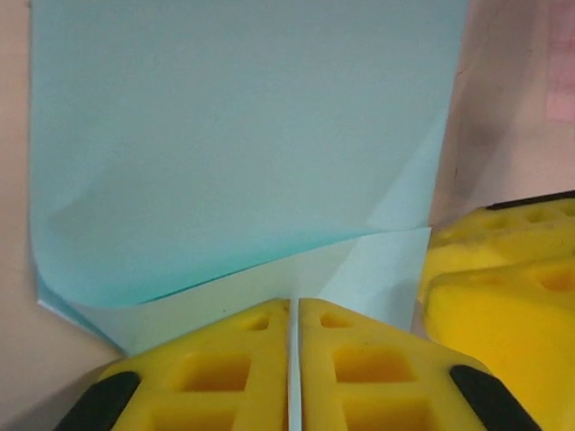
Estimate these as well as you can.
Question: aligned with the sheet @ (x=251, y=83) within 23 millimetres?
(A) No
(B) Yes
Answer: A

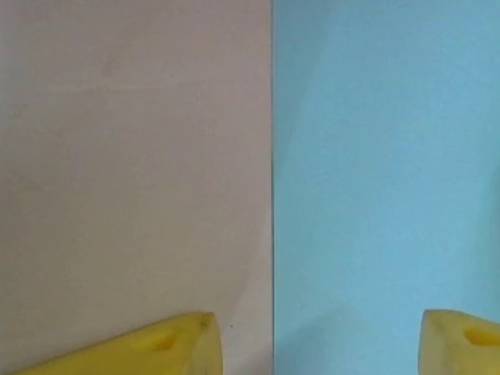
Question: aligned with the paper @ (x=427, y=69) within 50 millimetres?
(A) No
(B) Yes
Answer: B

